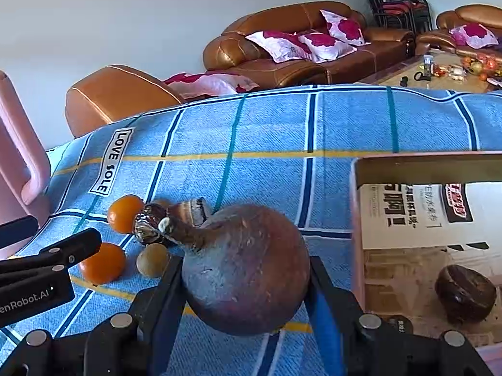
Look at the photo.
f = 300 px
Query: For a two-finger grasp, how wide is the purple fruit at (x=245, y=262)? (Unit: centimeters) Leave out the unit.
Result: 4.3
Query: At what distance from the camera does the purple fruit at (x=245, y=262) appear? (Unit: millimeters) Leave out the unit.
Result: 90
